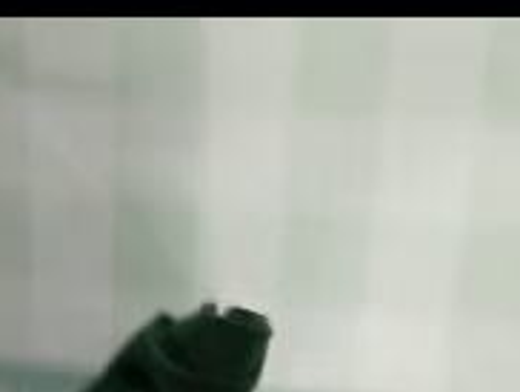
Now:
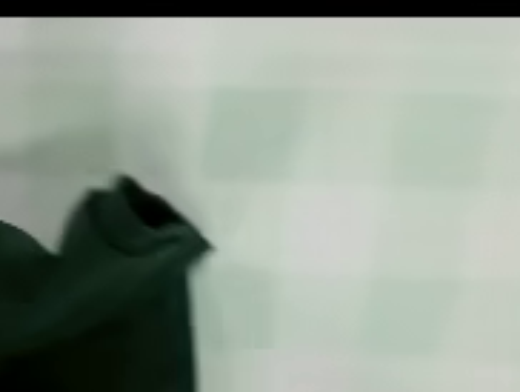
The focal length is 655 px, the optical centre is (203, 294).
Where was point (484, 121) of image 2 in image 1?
out of view
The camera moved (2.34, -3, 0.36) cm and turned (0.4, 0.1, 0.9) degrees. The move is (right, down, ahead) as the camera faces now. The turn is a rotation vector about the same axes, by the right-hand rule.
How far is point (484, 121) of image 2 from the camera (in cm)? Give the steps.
Match in image 1: out of view, so can't triangulate
Depth ≈ 27.5 cm
